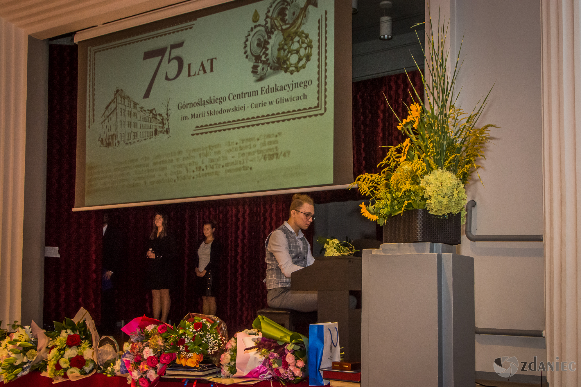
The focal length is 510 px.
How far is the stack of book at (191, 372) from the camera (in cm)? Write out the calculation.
Opposite edges: (165, 370), (220, 370)
Real span: about 26.0 cm
Apparent span = 220 - 165 = 55 px
Depth = focal length * real span / apparent span = 510 * 26.0 / 55 = 241.1 cm
